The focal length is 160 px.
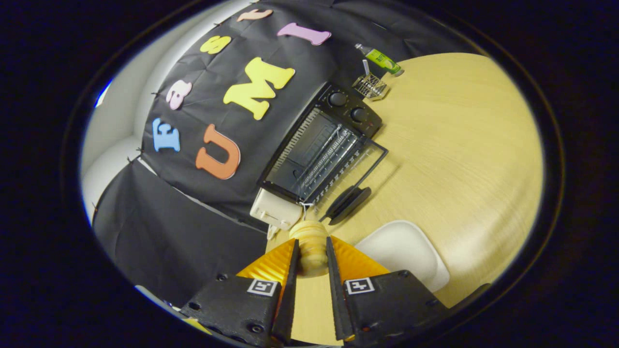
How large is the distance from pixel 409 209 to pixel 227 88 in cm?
101.7

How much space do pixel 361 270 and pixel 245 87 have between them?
0.940 meters

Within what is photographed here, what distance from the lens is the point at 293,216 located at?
1.635 feet

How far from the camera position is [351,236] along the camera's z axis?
0.927ft

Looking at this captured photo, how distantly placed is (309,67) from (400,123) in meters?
0.583

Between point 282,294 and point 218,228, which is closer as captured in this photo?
point 282,294

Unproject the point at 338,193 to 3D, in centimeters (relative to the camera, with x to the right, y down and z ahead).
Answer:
(6.8, 4.2, 43.1)

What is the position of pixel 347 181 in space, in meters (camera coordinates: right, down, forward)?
(0.090, 0.002, 0.415)

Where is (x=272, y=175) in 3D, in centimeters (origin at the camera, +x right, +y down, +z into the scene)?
(-10.9, -1.6, 41.1)

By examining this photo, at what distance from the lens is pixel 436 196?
0.168m

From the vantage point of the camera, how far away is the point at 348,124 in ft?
1.112

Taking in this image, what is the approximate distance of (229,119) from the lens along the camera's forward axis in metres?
0.719

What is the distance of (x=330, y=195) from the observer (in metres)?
0.462

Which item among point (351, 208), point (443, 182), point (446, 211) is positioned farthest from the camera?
point (351, 208)

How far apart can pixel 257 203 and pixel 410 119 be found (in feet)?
1.649

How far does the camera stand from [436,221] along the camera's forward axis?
0.491ft

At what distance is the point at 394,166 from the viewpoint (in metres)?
0.281

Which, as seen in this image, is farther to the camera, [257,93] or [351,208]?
[257,93]

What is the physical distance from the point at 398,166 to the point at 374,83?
354mm

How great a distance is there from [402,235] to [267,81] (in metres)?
0.876

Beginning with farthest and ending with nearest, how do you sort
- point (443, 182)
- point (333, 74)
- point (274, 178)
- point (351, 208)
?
point (333, 74), point (274, 178), point (351, 208), point (443, 182)

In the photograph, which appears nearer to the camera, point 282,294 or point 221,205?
point 282,294

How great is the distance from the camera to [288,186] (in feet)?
1.418
